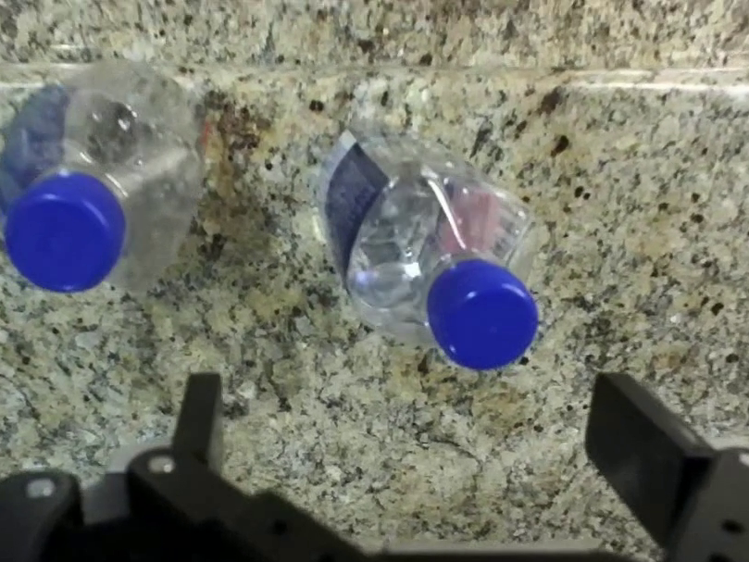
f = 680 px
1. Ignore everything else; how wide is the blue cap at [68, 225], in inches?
1.3
